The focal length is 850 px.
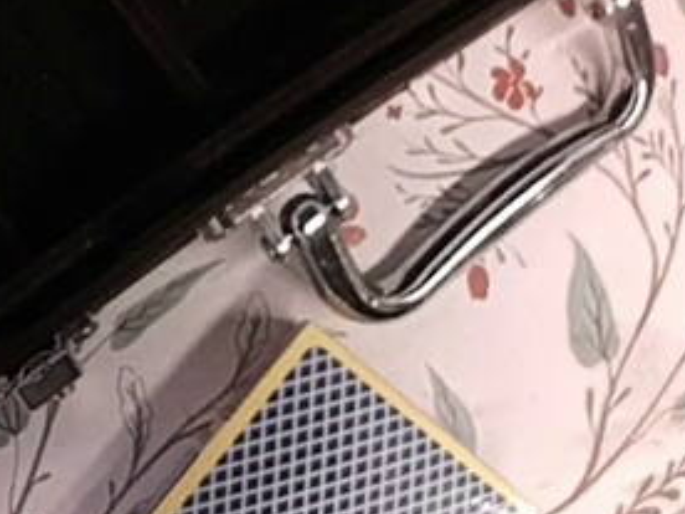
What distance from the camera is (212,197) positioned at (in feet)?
0.489

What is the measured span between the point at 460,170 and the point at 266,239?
0.195ft

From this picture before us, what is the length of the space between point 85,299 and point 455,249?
81mm

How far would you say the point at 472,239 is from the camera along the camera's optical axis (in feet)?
0.607

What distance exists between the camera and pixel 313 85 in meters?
0.150

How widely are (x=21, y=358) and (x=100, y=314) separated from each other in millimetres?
37

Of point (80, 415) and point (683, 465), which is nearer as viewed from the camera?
point (80, 415)

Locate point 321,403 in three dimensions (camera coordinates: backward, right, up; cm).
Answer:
(-16.4, -0.4, -2.9)

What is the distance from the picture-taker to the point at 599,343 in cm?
20.1

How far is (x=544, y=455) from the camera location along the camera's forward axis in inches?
7.64

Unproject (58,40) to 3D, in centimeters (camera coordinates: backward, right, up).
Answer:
(-16.2, -5.7, 4.4)

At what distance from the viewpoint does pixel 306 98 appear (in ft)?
0.496

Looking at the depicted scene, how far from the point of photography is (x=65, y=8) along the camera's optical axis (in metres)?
0.162

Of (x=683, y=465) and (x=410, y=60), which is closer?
(x=410, y=60)

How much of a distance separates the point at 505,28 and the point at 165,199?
10.4 centimetres

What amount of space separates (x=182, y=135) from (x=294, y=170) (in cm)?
2.4

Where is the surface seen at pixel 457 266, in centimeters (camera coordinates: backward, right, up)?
(-18.4, 2.5, -0.2)

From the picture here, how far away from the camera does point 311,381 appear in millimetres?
164

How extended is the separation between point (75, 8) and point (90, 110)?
0.022 metres

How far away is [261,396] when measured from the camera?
161 mm
